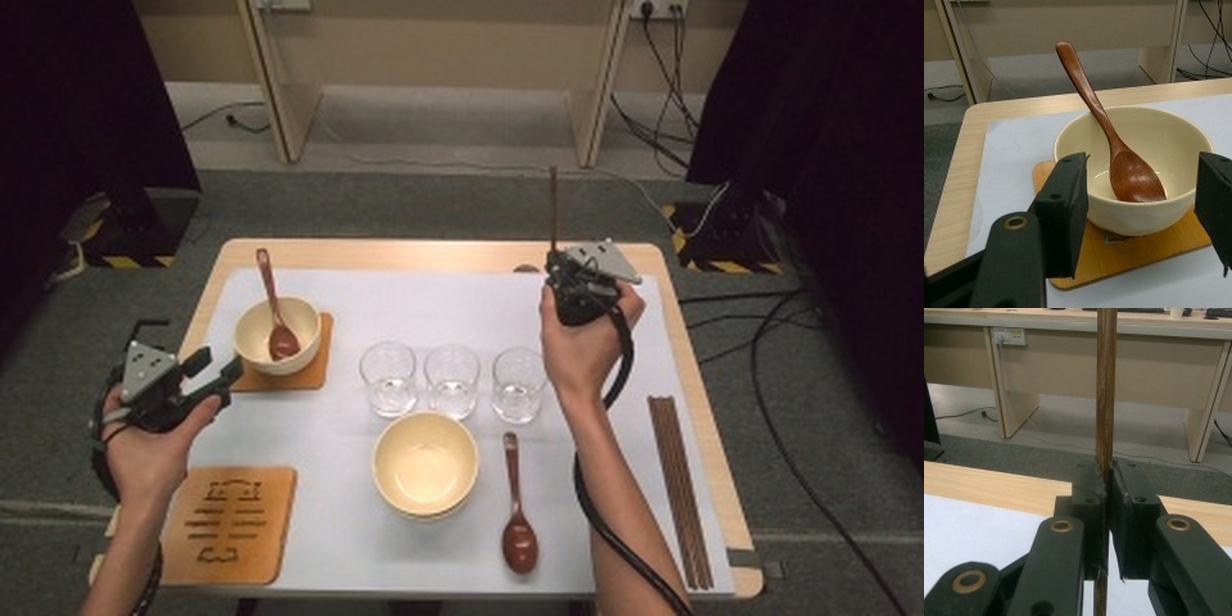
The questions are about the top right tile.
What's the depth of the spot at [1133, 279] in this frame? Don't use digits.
Twenty centimetres.
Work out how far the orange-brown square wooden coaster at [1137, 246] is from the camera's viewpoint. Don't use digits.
Twenty-one centimetres.
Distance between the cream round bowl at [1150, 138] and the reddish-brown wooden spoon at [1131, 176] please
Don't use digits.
Six centimetres.
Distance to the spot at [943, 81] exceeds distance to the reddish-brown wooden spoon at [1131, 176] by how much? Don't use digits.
One hundred ninety-one centimetres.
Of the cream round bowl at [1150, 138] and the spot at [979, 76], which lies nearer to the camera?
The cream round bowl at [1150, 138].
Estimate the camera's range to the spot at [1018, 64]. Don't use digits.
Two hundred thirty-five centimetres.
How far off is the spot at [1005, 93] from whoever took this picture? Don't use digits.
One hundred ninety-seven centimetres.
